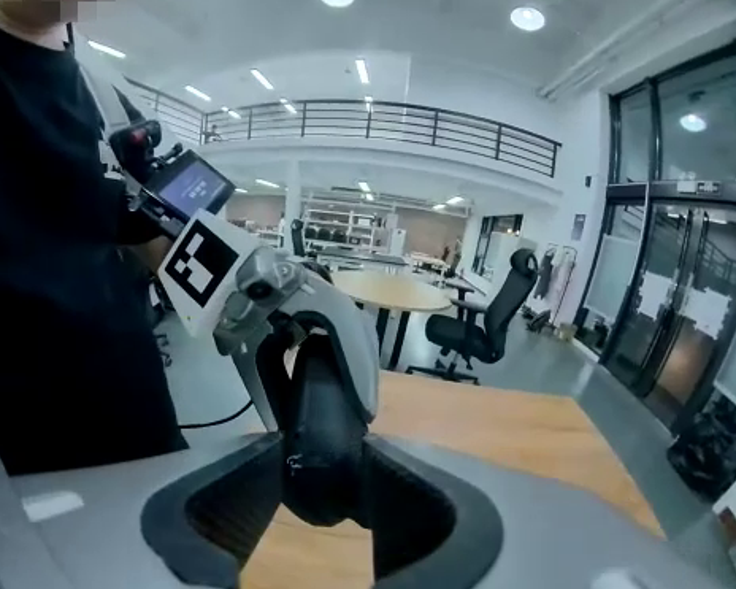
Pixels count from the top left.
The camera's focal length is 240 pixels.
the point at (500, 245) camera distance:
4.75 metres.
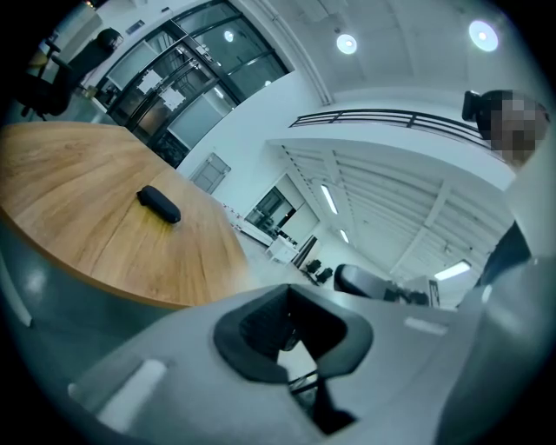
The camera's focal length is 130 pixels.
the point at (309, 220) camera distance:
5.33 metres.
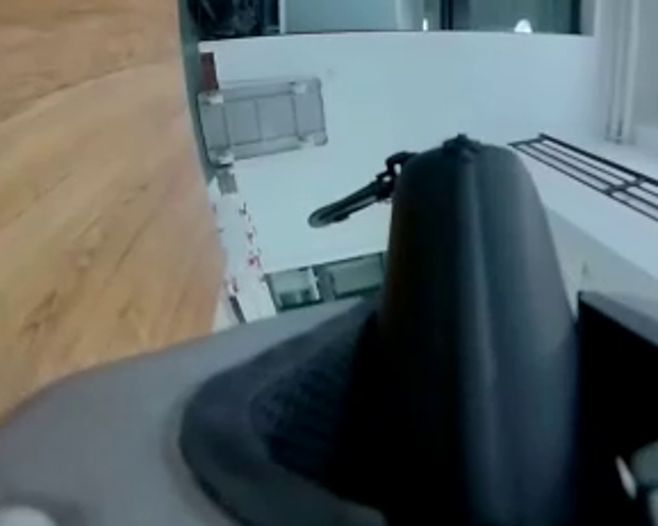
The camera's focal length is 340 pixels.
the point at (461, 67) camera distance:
2.67 metres.
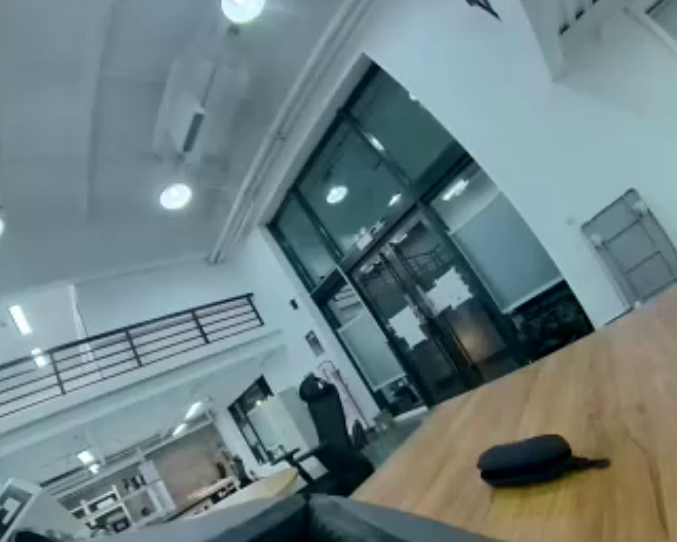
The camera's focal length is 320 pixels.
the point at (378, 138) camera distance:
4.21 metres.
